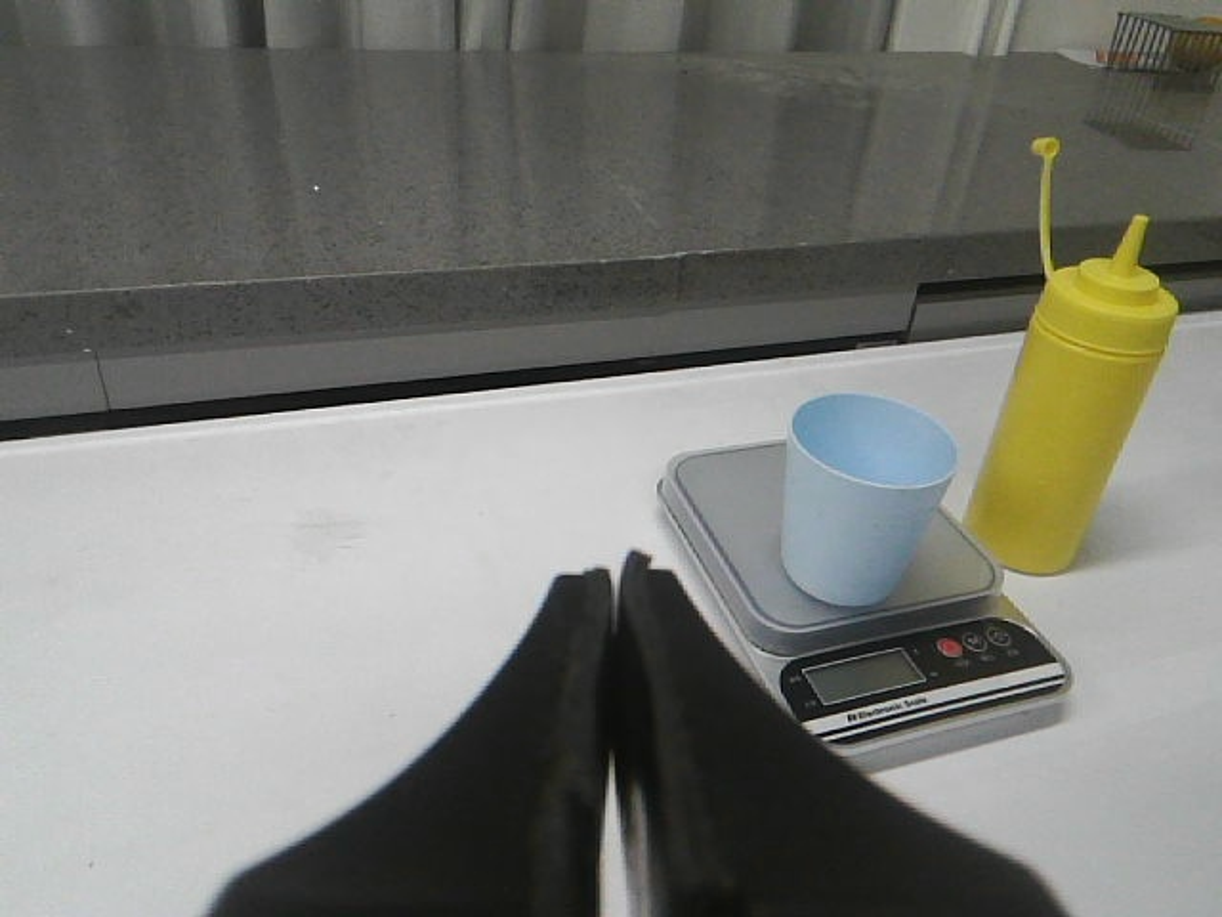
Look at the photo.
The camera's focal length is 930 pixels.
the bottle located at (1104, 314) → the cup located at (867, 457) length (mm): 131
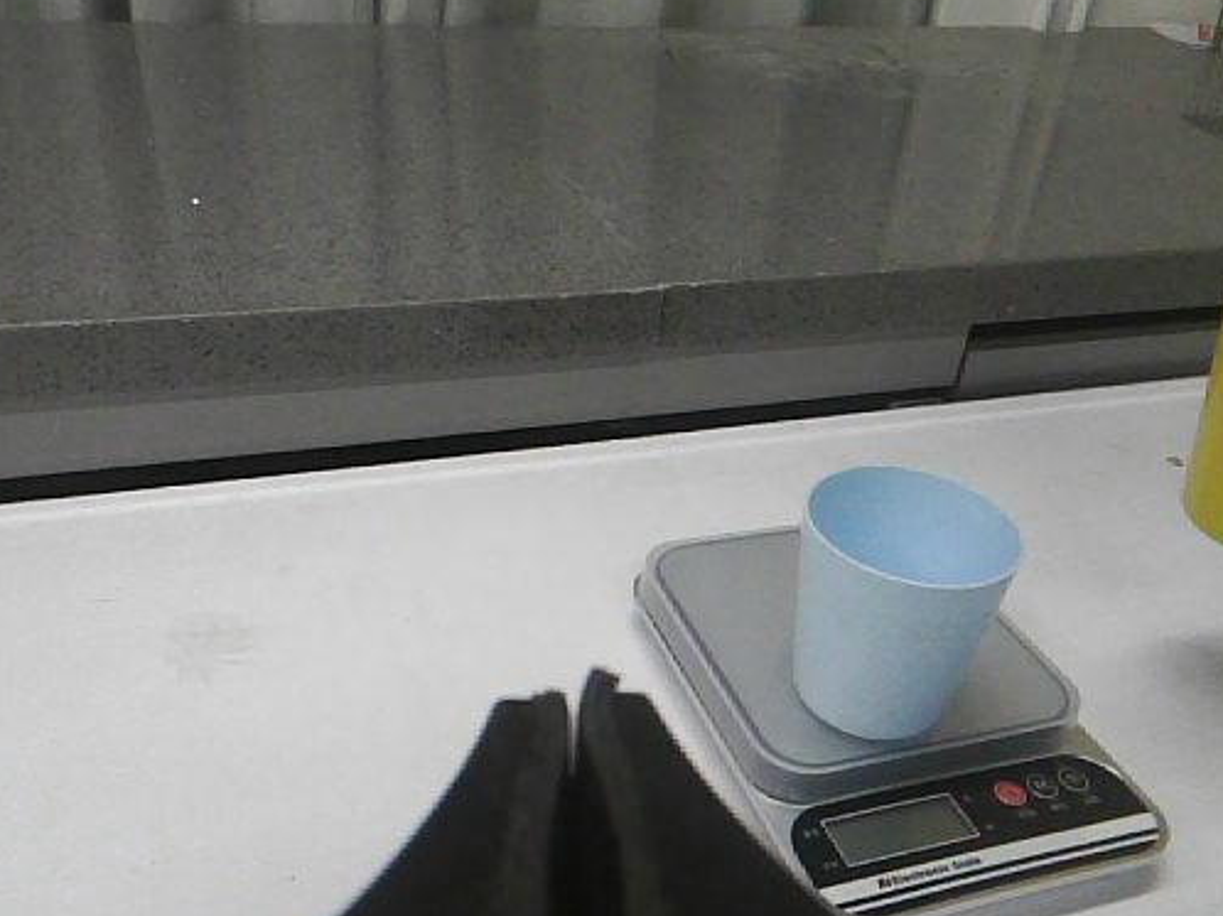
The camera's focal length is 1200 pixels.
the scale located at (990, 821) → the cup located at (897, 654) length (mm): 81
